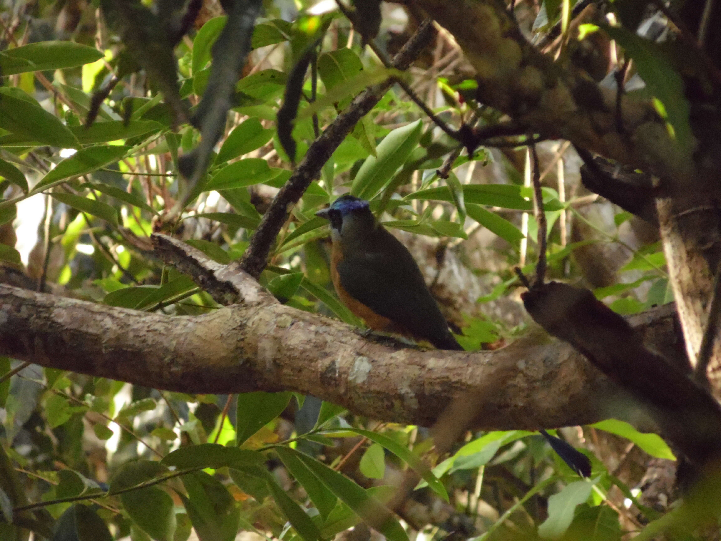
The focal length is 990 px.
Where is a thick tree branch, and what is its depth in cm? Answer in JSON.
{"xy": [322, 156], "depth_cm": 123.6}
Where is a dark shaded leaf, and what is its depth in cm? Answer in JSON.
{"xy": [212, 457], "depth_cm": 113.5}
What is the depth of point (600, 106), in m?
0.753
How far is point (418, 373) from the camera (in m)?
1.009
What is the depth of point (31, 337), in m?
1.117
